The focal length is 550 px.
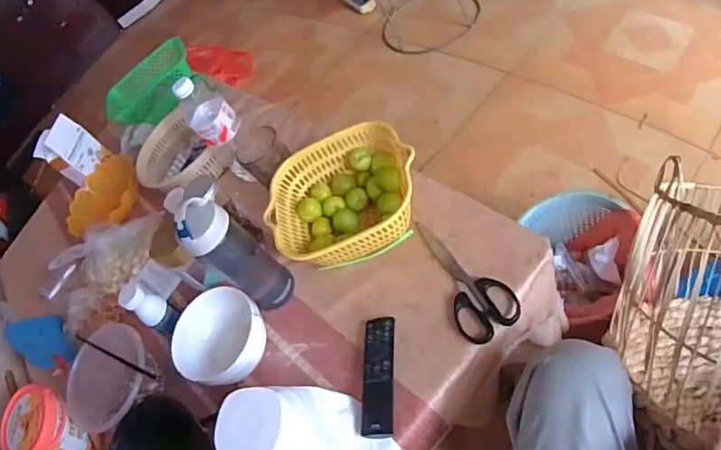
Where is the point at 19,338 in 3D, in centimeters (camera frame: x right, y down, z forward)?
(-62.2, 19.9, 85.2)

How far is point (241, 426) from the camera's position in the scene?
0.526 meters

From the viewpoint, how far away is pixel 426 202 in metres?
0.754

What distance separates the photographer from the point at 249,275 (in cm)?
72.2

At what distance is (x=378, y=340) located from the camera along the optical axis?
25.51 inches

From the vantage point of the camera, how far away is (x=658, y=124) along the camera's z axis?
1135 millimetres

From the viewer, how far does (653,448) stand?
453mm

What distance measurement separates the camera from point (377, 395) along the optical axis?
0.602 m

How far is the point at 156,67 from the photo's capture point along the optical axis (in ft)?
4.011

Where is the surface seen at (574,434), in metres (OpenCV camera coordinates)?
(0.197, 0.188, 0.450)

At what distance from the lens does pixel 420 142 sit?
1371 millimetres

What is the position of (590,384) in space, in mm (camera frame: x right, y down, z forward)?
(218, 146, 471)
